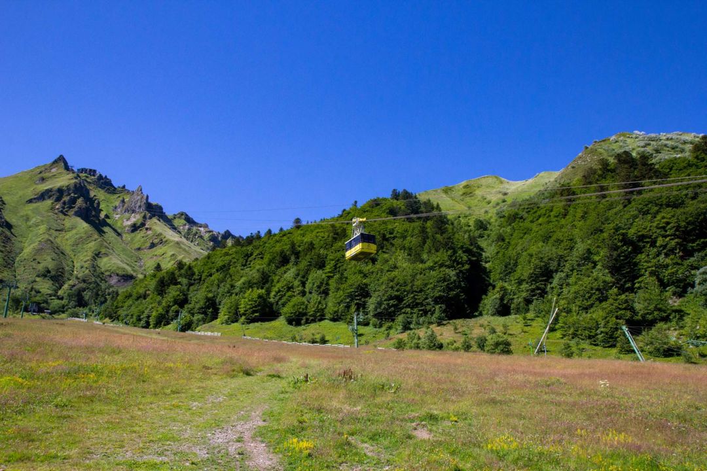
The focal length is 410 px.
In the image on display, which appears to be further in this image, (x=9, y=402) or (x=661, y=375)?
(x=661, y=375)

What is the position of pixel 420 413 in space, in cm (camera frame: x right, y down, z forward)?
(281, 744, 1705)

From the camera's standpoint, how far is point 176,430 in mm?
13758

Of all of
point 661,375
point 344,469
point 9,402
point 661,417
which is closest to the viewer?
point 344,469

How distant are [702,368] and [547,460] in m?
33.8

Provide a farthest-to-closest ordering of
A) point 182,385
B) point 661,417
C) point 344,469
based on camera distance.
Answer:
1. point 182,385
2. point 661,417
3. point 344,469

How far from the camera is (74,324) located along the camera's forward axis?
7069 centimetres

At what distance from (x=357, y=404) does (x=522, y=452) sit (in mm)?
8384

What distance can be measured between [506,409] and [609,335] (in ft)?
183

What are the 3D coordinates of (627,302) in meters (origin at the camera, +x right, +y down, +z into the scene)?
(47.95, 11.74, 71.25)

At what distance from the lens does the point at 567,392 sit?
22.4 metres

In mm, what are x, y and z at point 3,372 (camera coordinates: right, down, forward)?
(-15714, 6159, 18281)

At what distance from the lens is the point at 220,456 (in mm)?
11484

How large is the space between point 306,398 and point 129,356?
15577mm

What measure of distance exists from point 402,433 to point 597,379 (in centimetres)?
2045

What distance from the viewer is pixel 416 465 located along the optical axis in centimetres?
1095

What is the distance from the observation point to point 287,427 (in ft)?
47.4

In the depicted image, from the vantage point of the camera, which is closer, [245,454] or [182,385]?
[245,454]

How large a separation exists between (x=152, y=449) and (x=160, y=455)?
25.9 inches

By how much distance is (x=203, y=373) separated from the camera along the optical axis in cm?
2578

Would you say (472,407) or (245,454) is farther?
(472,407)

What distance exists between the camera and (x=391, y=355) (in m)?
43.7

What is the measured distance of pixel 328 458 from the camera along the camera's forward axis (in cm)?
1141
